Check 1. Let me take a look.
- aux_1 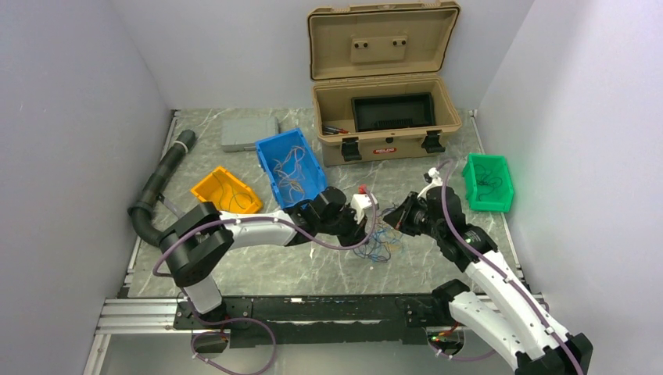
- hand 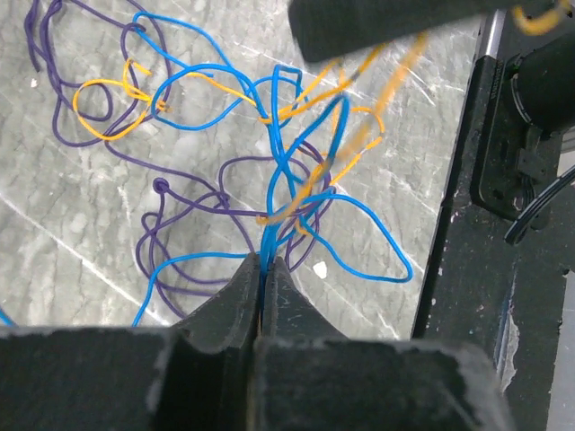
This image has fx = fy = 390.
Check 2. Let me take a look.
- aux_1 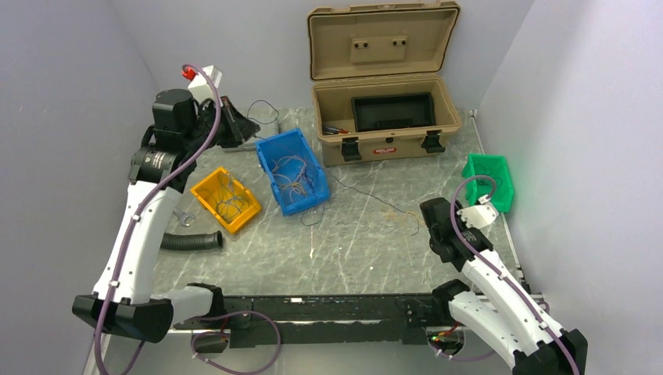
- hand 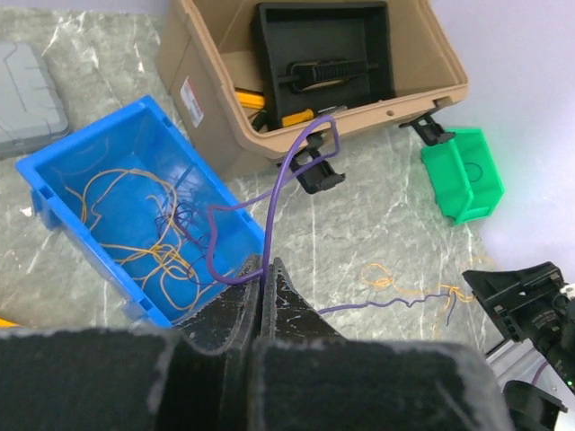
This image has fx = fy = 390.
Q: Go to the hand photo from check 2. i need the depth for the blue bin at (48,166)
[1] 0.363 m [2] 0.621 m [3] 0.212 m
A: [1]
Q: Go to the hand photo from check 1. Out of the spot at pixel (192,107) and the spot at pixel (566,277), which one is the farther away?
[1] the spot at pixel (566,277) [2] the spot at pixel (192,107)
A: [1]
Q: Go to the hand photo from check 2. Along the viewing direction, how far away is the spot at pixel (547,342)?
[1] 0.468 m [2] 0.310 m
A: [1]
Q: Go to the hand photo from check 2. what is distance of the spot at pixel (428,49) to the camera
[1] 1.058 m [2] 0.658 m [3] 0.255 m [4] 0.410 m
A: [2]
